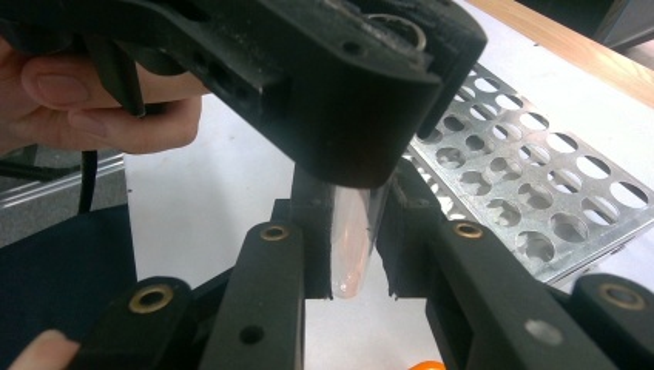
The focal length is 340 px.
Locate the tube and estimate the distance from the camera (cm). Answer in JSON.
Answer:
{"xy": [352, 255], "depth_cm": 9.5}

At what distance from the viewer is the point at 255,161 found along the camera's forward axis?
0.32 metres

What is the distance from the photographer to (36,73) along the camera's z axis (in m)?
0.10

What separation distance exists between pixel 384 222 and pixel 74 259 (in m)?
0.33

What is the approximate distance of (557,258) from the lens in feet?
0.55

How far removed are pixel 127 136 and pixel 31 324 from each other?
25.2cm

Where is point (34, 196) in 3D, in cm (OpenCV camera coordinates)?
(-101.1, 4.1, 115.2)

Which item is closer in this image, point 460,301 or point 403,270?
point 460,301

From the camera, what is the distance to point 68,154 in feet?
4.10

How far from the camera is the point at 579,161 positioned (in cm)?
20.8

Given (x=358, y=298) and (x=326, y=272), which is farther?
(x=358, y=298)

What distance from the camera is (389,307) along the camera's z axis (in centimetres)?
22.8

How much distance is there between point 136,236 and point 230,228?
0.08 metres

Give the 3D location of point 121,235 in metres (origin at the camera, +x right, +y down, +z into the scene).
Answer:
(-0.203, 0.050, 0.329)

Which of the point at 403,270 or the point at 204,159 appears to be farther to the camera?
the point at 204,159

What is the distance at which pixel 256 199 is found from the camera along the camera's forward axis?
28.9 centimetres

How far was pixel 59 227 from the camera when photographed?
0.33 m

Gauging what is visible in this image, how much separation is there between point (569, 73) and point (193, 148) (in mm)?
422
